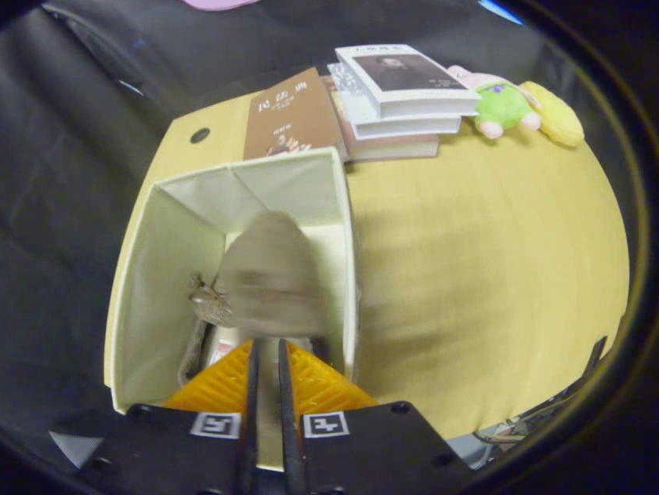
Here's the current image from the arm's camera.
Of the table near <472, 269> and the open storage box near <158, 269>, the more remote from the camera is the table.
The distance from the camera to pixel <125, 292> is seventeen centimetres.
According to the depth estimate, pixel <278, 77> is sixty-five centimetres from the camera.
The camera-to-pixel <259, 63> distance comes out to fifty-eight centimetres.
